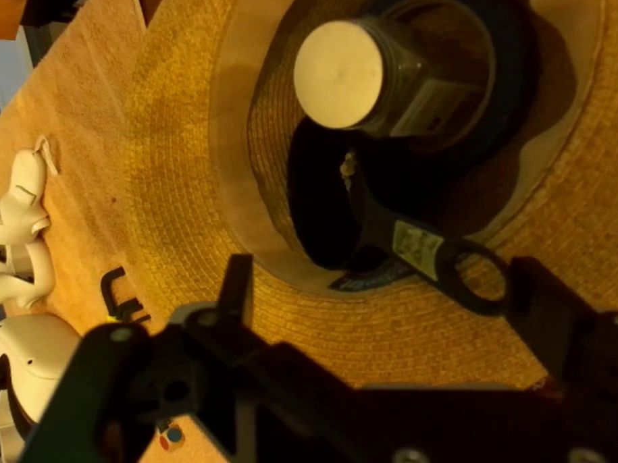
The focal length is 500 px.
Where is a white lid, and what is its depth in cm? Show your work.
Location: (339, 60)
Opposite edges: (338, 21), (338, 127)
Span in pixels = 127 - 21 = 106 px
Real span ≈ 4.1 cm
Distance = focal length · real span / span in pixels = 500 · 4.1 / 106 = 19.3 cm
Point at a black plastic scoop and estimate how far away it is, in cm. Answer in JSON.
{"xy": [333, 207], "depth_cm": 30.0}
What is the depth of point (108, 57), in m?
0.500
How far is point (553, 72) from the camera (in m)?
0.237
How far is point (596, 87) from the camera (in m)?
0.148
